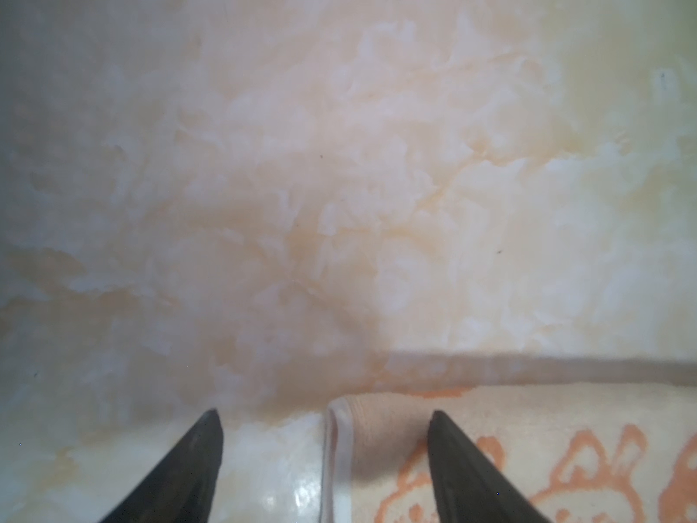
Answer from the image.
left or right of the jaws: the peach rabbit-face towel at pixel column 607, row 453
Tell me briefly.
Right!
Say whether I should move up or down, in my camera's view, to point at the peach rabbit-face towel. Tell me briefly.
Shift down.
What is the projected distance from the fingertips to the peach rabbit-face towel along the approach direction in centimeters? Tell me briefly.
0.6 cm in the pointing direction.
